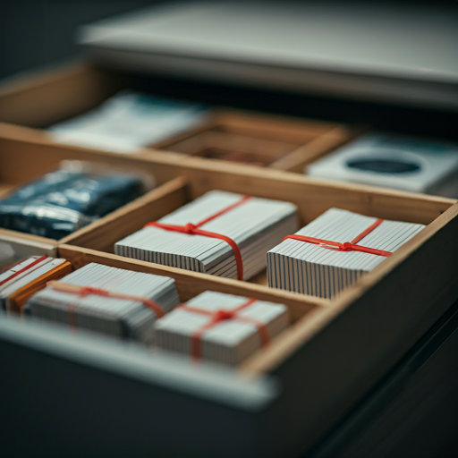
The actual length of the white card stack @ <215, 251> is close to 10.5 cm.
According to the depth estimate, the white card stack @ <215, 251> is 56.6 cm from the camera.
